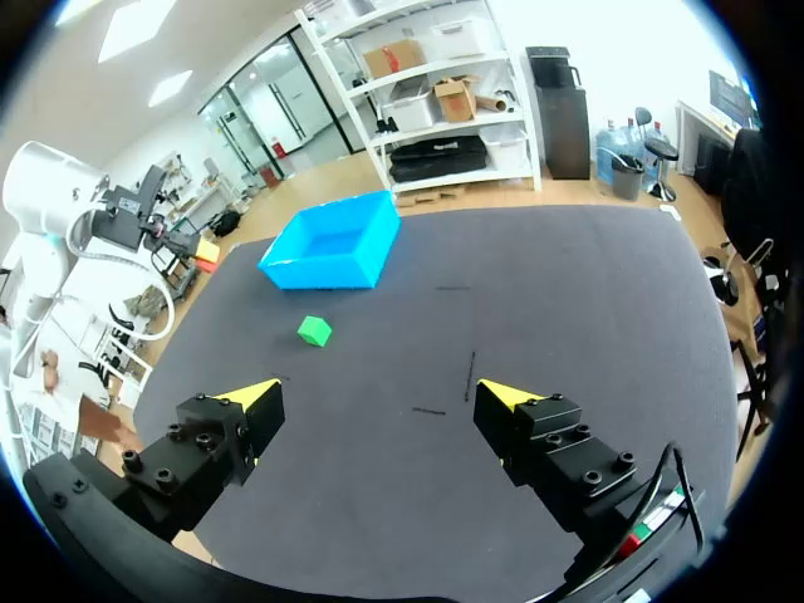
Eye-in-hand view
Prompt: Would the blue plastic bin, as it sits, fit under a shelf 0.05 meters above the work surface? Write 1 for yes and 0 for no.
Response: 0

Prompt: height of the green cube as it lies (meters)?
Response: 0.027 meters

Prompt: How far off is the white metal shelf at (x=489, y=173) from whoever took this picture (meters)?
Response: 1.589 meters

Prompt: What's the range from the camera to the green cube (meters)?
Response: 0.353 meters

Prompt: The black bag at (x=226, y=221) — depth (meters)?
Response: 3.396 meters

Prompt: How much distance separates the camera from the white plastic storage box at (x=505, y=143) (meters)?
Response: 1.387 meters

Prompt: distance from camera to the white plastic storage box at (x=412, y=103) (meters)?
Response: 1.297 meters

